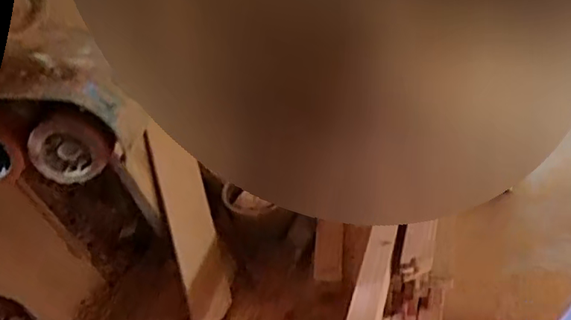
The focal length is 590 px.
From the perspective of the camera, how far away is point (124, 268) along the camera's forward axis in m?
1.83

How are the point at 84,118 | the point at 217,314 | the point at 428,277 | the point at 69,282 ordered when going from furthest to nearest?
the point at 69,282 > the point at 217,314 > the point at 428,277 > the point at 84,118

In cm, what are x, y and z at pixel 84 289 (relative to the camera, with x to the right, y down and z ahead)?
(-60.0, 38.8, 176.3)

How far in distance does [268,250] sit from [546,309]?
0.75 m

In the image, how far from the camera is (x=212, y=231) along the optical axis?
172.3 centimetres

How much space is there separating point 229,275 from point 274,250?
151 millimetres

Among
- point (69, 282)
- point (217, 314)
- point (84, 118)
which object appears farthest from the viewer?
point (69, 282)

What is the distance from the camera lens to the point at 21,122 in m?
0.91

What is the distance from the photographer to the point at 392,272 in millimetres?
1343

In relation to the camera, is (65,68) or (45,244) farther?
(45,244)

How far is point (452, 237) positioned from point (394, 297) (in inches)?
7.65

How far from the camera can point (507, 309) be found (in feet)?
4.93

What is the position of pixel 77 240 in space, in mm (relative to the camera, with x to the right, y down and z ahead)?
(-628, 244, 1782)

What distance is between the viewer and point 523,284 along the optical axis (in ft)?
4.85

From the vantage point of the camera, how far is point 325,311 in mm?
1591

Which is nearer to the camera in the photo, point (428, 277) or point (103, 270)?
point (428, 277)

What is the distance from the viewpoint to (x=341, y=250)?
1.72 metres

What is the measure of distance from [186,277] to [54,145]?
32.35 inches

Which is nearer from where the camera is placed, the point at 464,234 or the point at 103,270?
the point at 464,234

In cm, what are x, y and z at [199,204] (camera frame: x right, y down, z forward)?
(-24.7, 12.7, 169.5)

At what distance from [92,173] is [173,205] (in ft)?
2.26

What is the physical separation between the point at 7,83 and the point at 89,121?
6.00 inches

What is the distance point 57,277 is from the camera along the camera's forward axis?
67.73 inches
